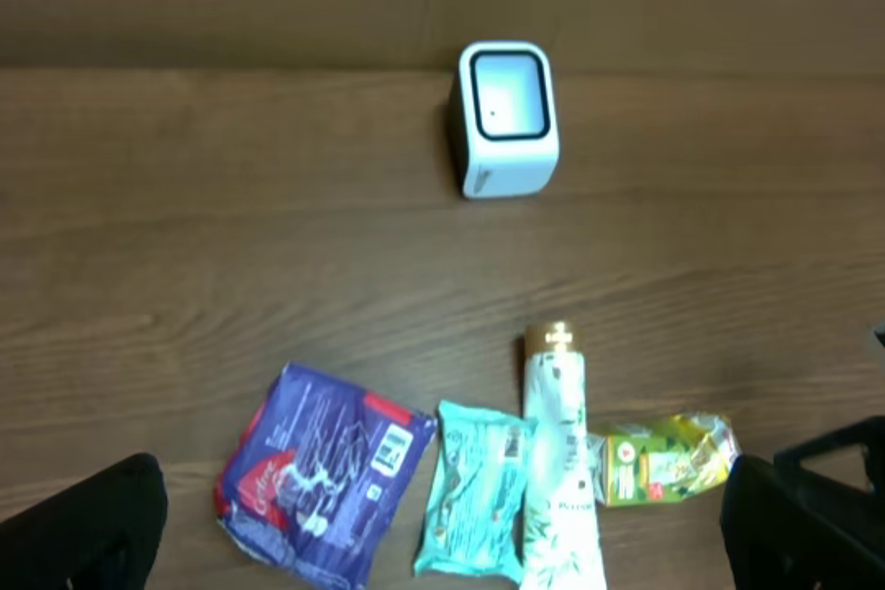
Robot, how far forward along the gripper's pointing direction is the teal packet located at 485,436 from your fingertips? 0.261 m.
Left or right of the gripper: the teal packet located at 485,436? Right.
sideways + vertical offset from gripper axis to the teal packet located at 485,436 Right 0.040 m / down 0.214 m.
